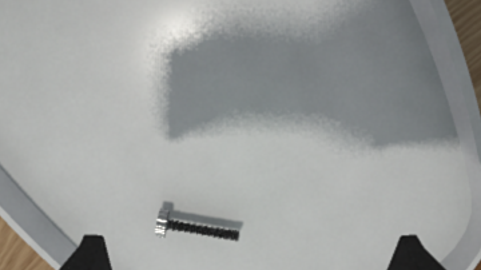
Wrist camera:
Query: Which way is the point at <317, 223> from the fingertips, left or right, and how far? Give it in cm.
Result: right: 4
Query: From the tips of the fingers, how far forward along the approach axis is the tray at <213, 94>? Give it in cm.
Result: 7
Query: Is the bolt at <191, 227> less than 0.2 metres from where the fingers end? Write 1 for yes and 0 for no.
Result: 1
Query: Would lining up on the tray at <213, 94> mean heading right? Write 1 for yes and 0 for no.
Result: 0
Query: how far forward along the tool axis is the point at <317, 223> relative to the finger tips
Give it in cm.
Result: 7
